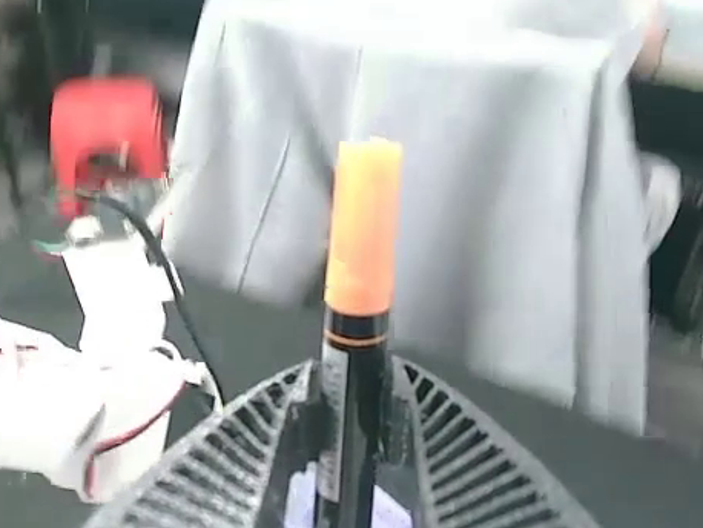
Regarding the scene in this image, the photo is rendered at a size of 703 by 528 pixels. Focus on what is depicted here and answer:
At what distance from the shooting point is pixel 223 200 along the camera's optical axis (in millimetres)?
891

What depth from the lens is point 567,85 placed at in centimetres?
67.2

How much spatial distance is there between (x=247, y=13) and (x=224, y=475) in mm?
751

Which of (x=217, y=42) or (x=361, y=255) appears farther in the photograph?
(x=217, y=42)

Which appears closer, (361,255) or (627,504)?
(361,255)

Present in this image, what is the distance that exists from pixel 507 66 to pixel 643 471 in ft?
1.314

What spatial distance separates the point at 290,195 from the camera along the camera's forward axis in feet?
2.875

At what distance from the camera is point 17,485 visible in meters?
0.515

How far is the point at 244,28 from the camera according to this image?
784mm

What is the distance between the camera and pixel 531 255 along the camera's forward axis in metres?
0.768

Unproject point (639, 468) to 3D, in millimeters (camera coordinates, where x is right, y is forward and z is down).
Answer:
(210, 502, 149)

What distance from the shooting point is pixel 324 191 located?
87.0cm

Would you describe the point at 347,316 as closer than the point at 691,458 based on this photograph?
Yes

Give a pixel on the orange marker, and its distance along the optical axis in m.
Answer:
[359, 295], 0.124 m

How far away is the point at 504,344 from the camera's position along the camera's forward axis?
0.822 m

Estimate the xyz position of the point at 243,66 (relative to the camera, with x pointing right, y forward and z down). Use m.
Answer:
(-0.124, 0.804, -0.226)

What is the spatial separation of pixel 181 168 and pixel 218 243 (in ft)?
0.382

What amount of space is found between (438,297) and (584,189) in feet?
0.735
